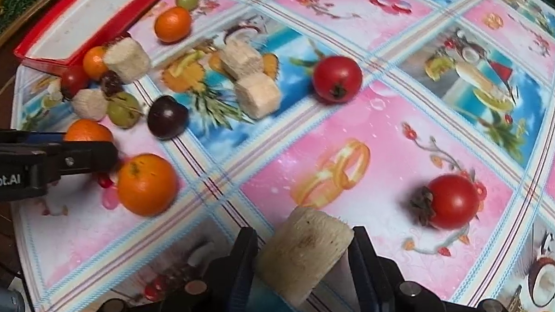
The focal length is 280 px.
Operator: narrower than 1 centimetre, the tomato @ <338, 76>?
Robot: Nope.
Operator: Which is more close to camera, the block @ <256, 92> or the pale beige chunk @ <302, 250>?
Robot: The pale beige chunk.
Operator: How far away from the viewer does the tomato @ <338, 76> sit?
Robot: 15.8 centimetres.
